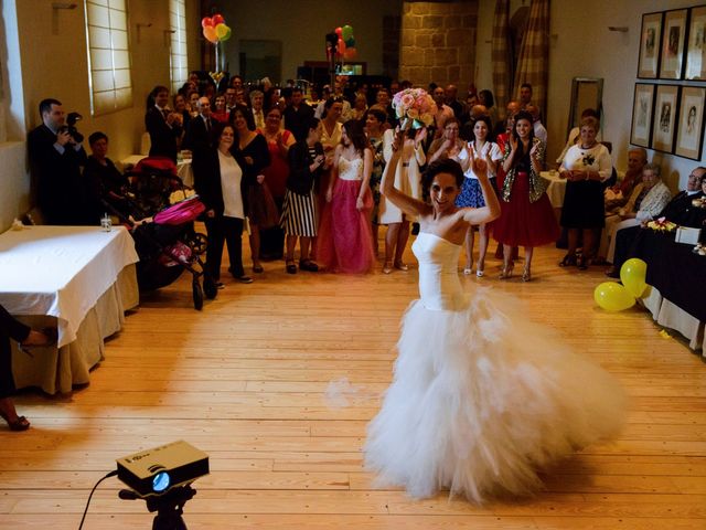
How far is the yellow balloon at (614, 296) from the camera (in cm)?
634.0
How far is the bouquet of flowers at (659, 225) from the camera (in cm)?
623.0
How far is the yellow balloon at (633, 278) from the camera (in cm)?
632.0
